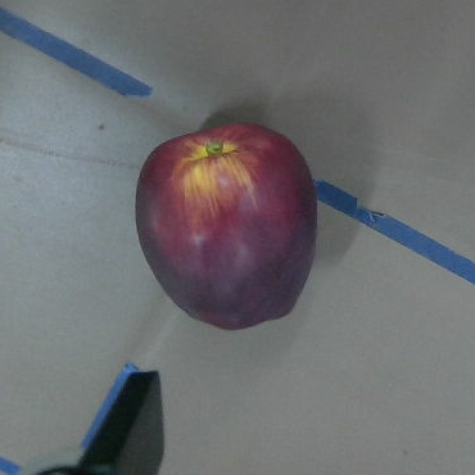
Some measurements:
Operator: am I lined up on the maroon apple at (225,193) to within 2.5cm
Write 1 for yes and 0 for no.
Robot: 0
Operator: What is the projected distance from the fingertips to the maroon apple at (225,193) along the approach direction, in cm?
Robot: Around 6.2cm forward.
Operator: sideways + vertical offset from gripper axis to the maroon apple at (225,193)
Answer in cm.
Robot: It's 3.7cm left and 4.2cm up in the gripper's frame.
